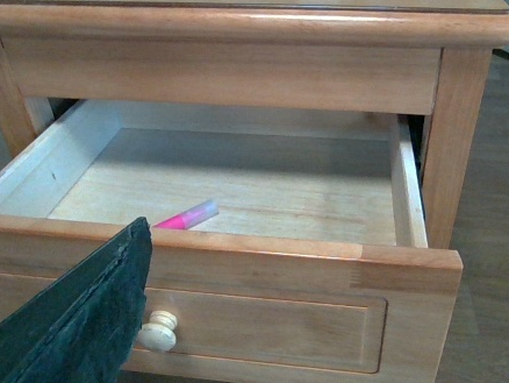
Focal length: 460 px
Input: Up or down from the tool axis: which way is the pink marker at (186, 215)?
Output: Down.
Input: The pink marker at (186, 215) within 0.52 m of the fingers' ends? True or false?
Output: True.
